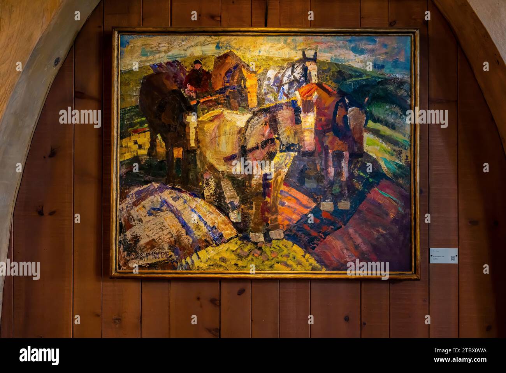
Width-wise, the framed painting at pixel (266,154) comes in at 1.11 m.
The gold picture frame is roughly 1.14 m across.
The estimated depth of the gold picture frame from the camera is 1.31 m.
The range from the camera to the framed painting at pixel (266,154) is 1.33 m.
